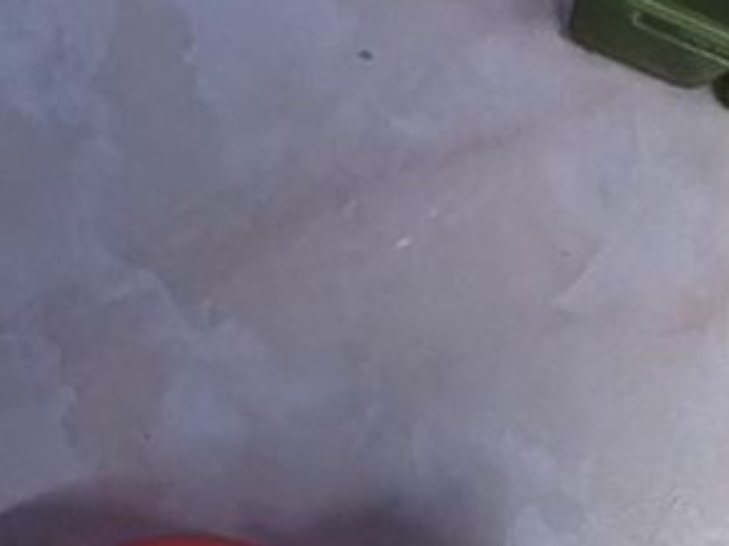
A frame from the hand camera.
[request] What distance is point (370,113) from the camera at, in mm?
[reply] 129 mm
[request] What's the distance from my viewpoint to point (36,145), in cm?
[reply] 11.9 cm
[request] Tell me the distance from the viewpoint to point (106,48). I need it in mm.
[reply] 123 mm
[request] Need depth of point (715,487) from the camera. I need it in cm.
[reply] 12.9 cm
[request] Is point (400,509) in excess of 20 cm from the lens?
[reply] No
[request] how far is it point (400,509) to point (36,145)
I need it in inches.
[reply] 2.9 in
